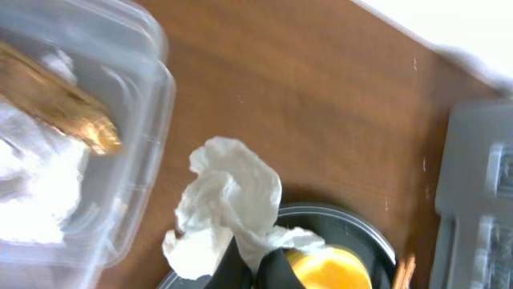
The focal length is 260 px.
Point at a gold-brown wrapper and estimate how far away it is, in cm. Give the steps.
Location: (52, 100)
Edges: (44, 121), (67, 83)
Span in the image = sqrt((67 - 44)^2 + (121 - 83)^2) = 44 px
True span ≈ 3.6 cm
Depth = focal length * true span / span in the image = 260 * 3.6 / 44 = 21.3 cm
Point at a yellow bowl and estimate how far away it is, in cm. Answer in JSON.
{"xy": [332, 269], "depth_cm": 27.0}
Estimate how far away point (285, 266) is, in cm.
6.4
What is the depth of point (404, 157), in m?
0.365
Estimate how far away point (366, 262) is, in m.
0.328
